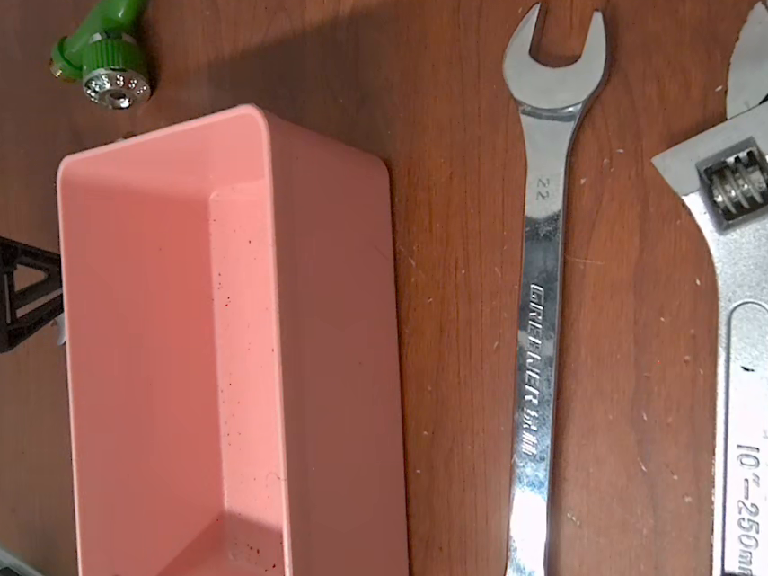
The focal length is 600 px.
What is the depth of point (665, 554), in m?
0.23
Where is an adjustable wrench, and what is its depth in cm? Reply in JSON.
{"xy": [744, 176], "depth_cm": 19.4}
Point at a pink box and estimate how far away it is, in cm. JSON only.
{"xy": [223, 221], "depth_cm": 35.5}
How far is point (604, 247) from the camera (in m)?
0.23
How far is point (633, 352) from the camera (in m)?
0.23
